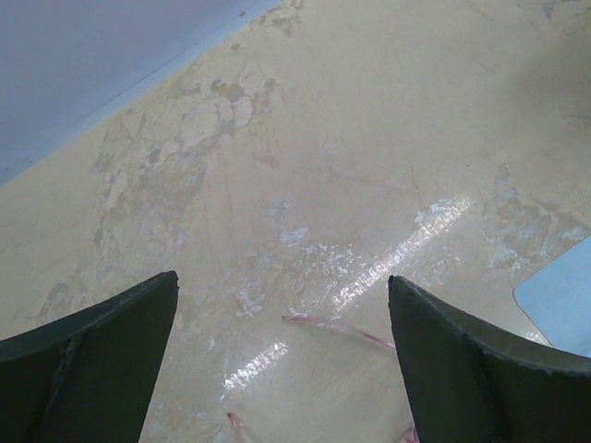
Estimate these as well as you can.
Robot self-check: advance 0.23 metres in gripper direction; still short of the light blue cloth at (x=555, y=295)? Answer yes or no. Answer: No.
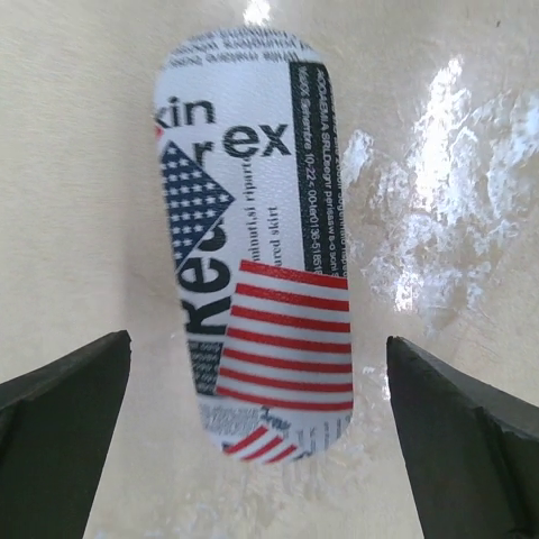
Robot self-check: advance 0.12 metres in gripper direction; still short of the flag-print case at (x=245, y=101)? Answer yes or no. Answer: No.
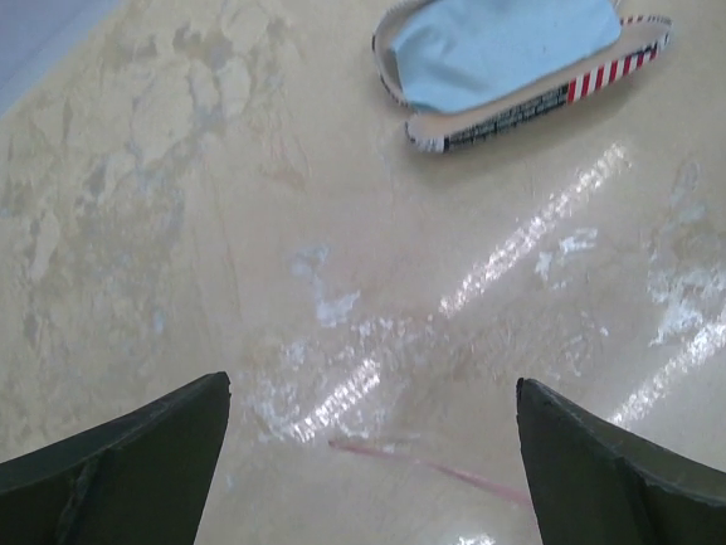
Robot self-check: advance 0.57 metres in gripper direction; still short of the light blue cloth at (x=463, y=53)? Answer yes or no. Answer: No.
